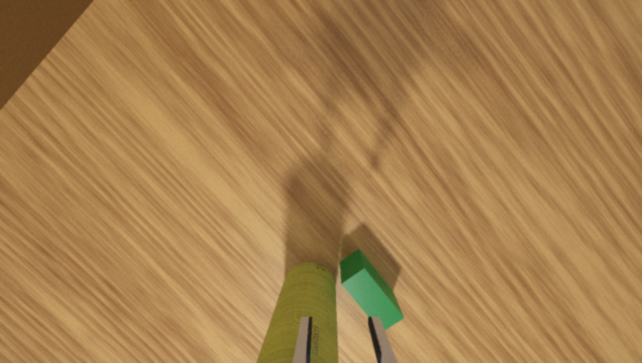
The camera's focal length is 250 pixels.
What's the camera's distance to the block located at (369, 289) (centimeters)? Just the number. 21.0
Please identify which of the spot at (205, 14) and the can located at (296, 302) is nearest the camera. can located at (296, 302)
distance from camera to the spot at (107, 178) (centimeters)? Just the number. 24.4
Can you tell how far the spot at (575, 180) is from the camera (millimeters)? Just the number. 227
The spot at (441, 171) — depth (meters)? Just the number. 0.231
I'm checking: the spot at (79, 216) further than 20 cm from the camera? yep
